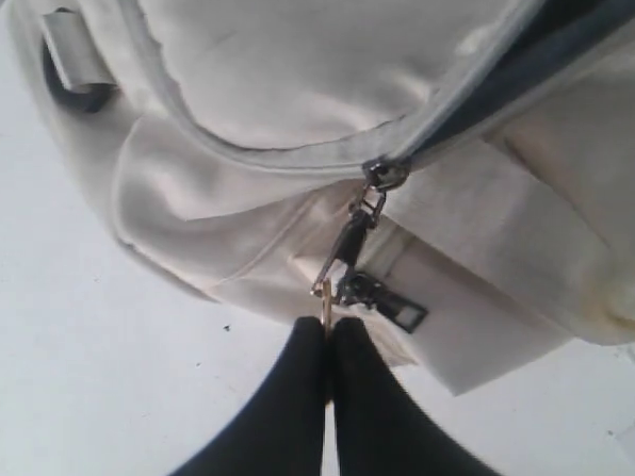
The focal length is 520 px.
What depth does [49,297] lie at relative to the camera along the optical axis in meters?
0.446

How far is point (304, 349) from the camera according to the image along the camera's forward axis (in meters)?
0.101

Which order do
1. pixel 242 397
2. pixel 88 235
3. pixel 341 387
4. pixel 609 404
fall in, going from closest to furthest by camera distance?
pixel 341 387 → pixel 609 404 → pixel 242 397 → pixel 88 235

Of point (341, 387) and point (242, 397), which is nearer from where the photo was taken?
point (341, 387)

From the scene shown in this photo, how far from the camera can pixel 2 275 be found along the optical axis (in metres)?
0.479

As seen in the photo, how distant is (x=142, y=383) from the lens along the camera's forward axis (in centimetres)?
38.6

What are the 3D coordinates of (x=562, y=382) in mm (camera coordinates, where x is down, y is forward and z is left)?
(70, 260, -119)

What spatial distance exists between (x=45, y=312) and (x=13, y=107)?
0.733ft

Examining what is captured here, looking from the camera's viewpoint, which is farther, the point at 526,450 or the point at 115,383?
the point at 115,383

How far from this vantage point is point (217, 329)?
0.364m

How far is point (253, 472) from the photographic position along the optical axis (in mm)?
65

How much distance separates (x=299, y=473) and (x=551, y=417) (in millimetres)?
234

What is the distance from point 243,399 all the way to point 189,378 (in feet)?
0.156

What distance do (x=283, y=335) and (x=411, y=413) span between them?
263 mm

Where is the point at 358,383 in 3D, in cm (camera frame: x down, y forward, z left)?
(2.4, 8.8, -0.7)

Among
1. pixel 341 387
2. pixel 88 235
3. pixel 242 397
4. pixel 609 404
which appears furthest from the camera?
pixel 88 235

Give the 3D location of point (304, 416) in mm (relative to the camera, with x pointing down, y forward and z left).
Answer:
(26, 79, 2)

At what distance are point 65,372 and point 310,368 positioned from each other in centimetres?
39.1

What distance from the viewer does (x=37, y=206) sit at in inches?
18.76

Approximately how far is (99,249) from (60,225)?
0.186 ft

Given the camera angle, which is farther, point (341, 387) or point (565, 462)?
point (565, 462)

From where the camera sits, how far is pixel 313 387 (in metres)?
0.088

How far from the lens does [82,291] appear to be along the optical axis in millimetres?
430
